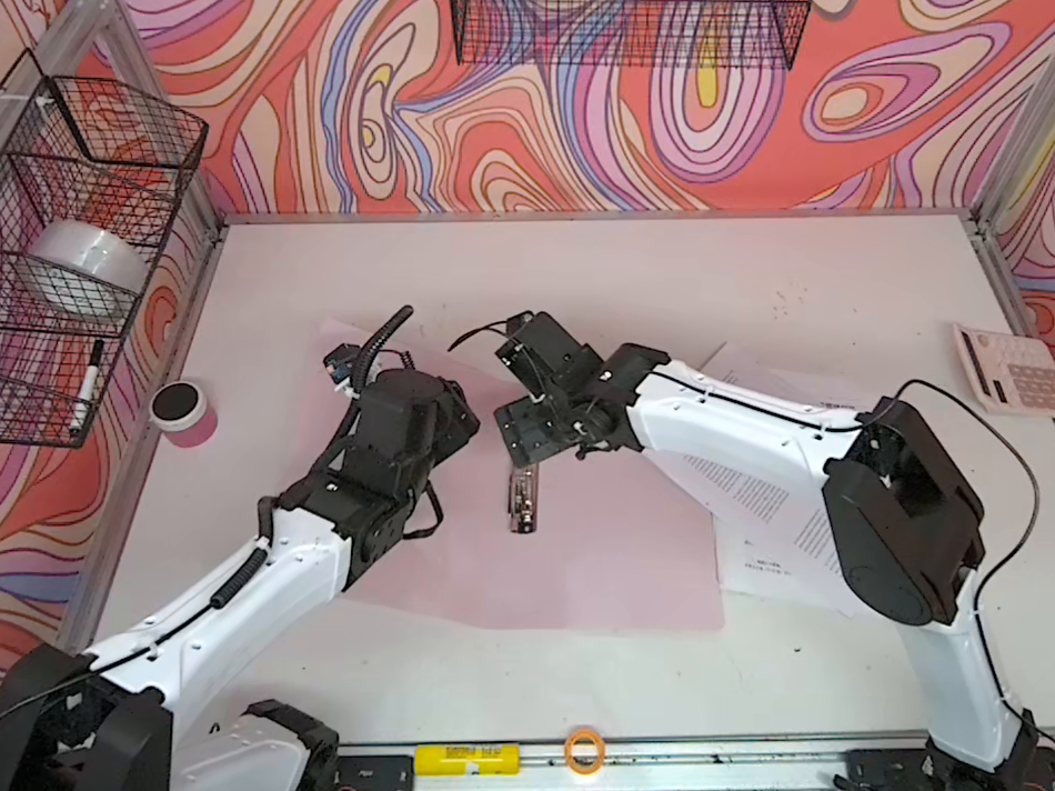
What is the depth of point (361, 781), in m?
0.75
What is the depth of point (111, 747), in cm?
40.4
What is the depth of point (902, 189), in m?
1.27
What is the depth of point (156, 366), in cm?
111.0
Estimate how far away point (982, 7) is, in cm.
103.6
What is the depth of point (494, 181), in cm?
123.6
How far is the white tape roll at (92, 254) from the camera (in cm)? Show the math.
Actual size ~ 11.6 cm
Edges: (34, 235), (151, 274)
Size in pixels = sqrt((151 - 34)**2 + (274 - 235)**2) = 123 px
Focal length ~ 810 px
Distance = focal length * actual size / size in pixels = 810 * 11.6 / 123 = 76.4 cm
